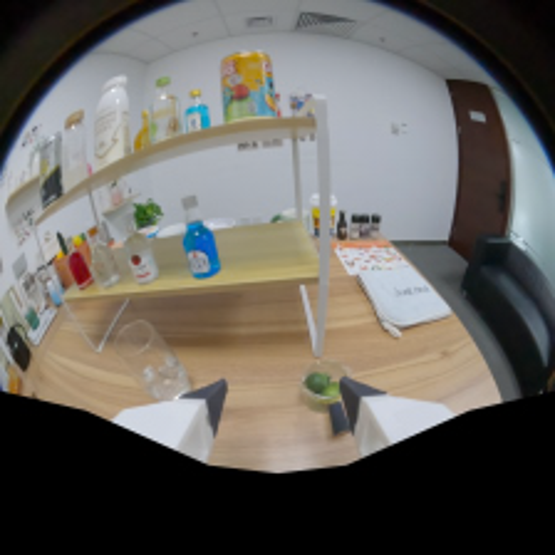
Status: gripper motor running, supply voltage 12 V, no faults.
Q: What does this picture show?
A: A gripper's two jaws are over a wooden table with a glass, a bowl of green fruit and a two-tier shelf of bottles in a white-walled room.
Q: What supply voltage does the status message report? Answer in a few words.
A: 12 V
Q: the point at (139, 214) further from lens than the wooden worktop near (249, 372)
(Y/N)
A: Y
Q: which is deeper the shelf near (236, 253) or the green lime near (320, 385)
Reply in plain English.
A: The more distant is the shelf.
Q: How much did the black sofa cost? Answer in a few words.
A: Can't tell from the photo
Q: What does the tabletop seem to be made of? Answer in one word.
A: Wood
Q: need distance the wooden worktop near (249, 372) to the green lime near (320, 385)
Reply in plain English.
A: Around 125 millimetres, point to point.
Q: does the camera sit more than 1100 millimetres from the point at (395, 266)
(Y/N)
A: N
